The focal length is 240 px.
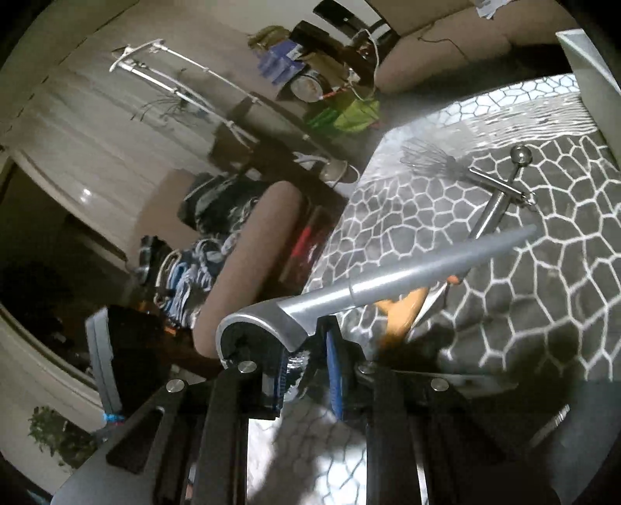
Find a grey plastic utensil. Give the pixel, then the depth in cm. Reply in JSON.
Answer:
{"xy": [408, 280], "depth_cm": 8.9}

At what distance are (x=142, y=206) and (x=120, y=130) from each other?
1.843ft

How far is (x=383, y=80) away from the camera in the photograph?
0.729 meters

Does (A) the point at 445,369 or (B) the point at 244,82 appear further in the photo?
(B) the point at 244,82

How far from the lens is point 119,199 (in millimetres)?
1102

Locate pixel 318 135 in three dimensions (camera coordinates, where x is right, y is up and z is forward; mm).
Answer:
(74, 672, 1194)

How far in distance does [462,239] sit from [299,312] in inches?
7.48

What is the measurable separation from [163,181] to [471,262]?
1.482 metres

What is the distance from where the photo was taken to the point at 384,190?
13.53 inches

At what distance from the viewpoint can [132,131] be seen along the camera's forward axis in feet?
3.485

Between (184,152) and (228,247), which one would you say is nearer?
(228,247)

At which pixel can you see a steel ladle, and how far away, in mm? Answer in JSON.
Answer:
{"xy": [500, 194], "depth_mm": 165}

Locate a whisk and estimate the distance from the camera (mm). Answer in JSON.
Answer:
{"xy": [431, 163], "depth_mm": 282}

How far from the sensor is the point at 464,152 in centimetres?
23.6

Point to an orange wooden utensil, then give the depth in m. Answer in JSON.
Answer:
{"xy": [403, 310], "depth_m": 0.205}

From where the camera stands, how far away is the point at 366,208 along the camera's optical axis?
0.361 meters

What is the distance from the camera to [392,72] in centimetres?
67.1

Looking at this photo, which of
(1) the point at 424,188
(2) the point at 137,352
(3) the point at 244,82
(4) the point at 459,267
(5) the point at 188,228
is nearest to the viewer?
(4) the point at 459,267

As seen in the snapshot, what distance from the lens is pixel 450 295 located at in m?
0.184

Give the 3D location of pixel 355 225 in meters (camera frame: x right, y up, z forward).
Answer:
(0.078, 0.050, 0.363)

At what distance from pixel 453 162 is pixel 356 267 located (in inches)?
7.67
